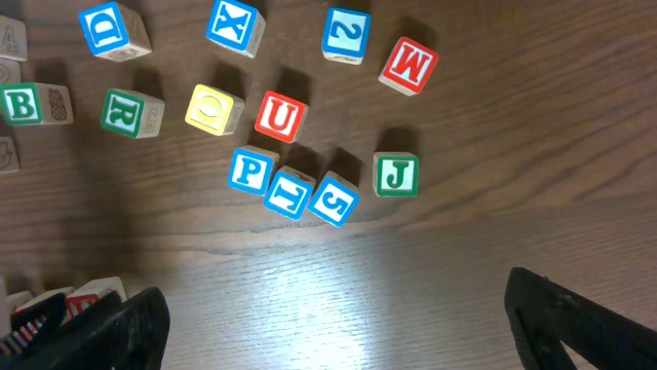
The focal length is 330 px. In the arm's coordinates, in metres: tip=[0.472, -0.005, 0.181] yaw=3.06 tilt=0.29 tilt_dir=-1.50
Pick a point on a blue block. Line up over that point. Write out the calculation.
Blue block: pixel (336, 198)
Where the gripper would land: (335, 200)
Offset right in the image ~ 0.001 m
Offset up in the image ~ 0.002 m
Image right, in the arm's axes = (cos(yaw), sin(yaw)) = (cos(3.06), sin(3.06)) = (-0.997, 0.082)
Image up, in the arm's axes = (-sin(yaw), cos(yaw)) = (-0.082, -0.997)
Move = offset right * image right + offset up * image up = 0.001 * (-0.997, 0.082) + 0.002 * (-0.082, -0.997) = (-0.001, -0.002) m
Target = tip + move = (0.472, -0.005) + (-0.001, -0.002) = (0.471, -0.007) m
Distance to move = sqrt((-0.001)**2 + (-0.002)**2) = 0.002 m
Lined up to begin with (within 0.02 m)? 0.002 < 0.02, so yes
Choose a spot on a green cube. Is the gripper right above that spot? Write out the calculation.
Green cube: pixel (395, 176)
Where the gripper would land: (335, 200)
Offset right in the image ~ 0.045 m
Offset up in the image ~ 0.020 m
Image right, in the arm's axes = (cos(yaw), sin(yaw)) = (cos(3.06), sin(3.06)) = (-0.997, 0.082)
Image up, in the arm's axes = (-sin(yaw), cos(yaw)) = (-0.082, -0.997)
Move = offset right * image right + offset up * image up = 0.045 * (-0.997, 0.082) + 0.020 * (-0.082, -0.997) = (-0.047, -0.016) m
Target = tip + move = (0.472, -0.005) + (-0.047, -0.016) = (0.425, -0.021) m
Distance to move = sqrt((-0.047)**2 + (-0.016)**2) = 0.050 m
Lined up (within 0.02 m)? 0.050 >= 0.02, so no
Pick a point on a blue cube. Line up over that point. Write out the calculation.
Blue cube: pixel (347, 22)
Where the gripper would land: (335, 200)
Offset right in the image ~ 0.008 m
Offset up in the image ~ 0.126 m
Image right, in the arm's axes = (cos(yaw), sin(yaw)) = (cos(3.06), sin(3.06)) = (-0.997, 0.082)
Image up, in the arm's axes = (-sin(yaw), cos(yaw)) = (-0.082, -0.997)
Move = offset right * image right + offset up * image up = 0.008 * (-0.997, 0.082) + 0.126 * (-0.082, -0.997) = (-0.018, -0.125) m
Target = tip + move = (0.472, -0.005) + (-0.018, -0.125) = (0.454, -0.130) m
Distance to move = sqrt((-0.018)**2 + (-0.125)**2) = 0.126 m
Lined up to begin with (within 0.02 m)? 0.126 >= 0.02, so no
